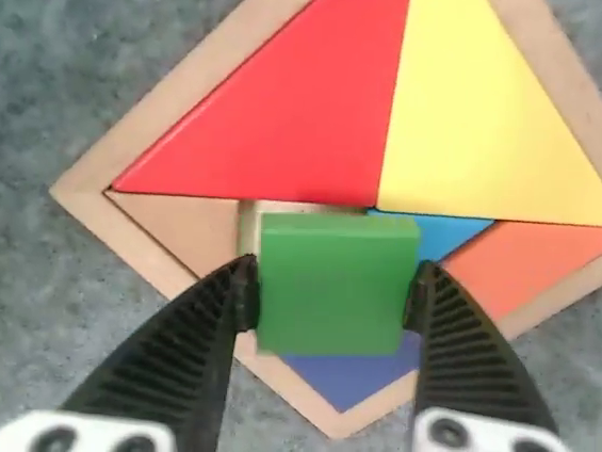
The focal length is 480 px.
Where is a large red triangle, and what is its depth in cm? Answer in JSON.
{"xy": [283, 99], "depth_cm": 11.4}
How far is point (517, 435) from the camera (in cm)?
7.3
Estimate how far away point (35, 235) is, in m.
0.139
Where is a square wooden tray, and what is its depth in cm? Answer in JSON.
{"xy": [167, 91], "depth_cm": 11.5}
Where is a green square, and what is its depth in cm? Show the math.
Position in the image: (331, 281)
Endpoints: (261, 283), (409, 286)
Span in pixels = sqrt((409 - 261)^2 + (286 - 283)^2) = 148 px
Real span: about 3.6 cm
Depth = focal length * real span / span in pixels = 480 * 3.6 / 148 = 11.7 cm
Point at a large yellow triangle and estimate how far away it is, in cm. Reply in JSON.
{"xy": [476, 120], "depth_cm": 11.7}
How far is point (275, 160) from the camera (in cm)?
12.0
